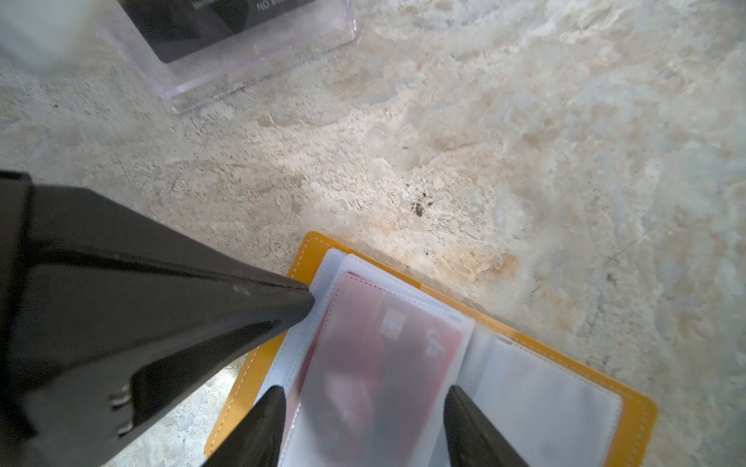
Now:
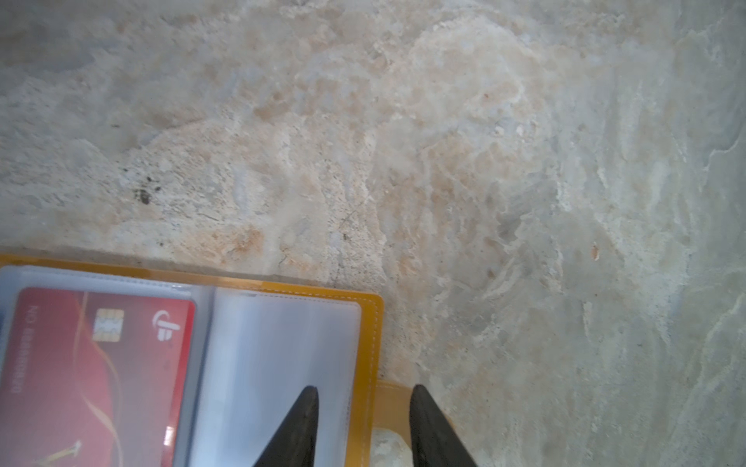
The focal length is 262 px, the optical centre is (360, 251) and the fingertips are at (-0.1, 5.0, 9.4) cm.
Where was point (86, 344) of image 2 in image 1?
[373, 334]
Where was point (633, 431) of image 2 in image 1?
out of view
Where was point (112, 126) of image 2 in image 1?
[403, 147]
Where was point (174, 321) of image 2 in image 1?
[441, 343]
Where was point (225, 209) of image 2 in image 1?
[485, 229]
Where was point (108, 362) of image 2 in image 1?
[384, 355]
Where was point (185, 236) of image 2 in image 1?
[447, 249]
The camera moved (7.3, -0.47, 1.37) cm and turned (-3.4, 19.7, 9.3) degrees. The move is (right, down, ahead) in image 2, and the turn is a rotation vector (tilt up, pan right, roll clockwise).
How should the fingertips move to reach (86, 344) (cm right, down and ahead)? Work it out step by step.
In image 1: (373, 334)
Lens distortion: small
Corrected for the turn = (373, 334) rotated by (3.4, -19.7, -9.3) degrees = (294, 324)
Disparity in x = 294 - 86 = 208 px
Pixels from centre = 294 - 360 = -66 px
Depth = (focal length × move right - pixels from centre × move ahead) / disparity = (262 × 7.3 - (-66) × 1.37) / 208 = (1912.6 - (-90.42)) / 208 = 2003.02 / 208 = 9.6 cm
Right of the camera ≈ -10.1 cm
Down from the camera ≈ 3.1 cm
Offset = (right, down, depth) - fingertips = (-10.1, 3.1, 9.6) - (-0.1, 5.0, 9.4) = (-10.0, -1.9, 0.2) cm
Between the fingers? no
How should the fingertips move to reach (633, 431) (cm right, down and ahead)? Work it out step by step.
In image 1: out of view, so can't triangulate
Depth by eye ≈ 17.9 cm
Right of the camera ≈ 18.9 cm
Down from the camera ≈ 11.4 cm
Offset = (right, down, depth) - fingertips = (18.9, 11.4, 17.9) - (-0.1, 5.0, 9.4) = (19.0, 6.4, 8.5) cm
Between the fingers? no
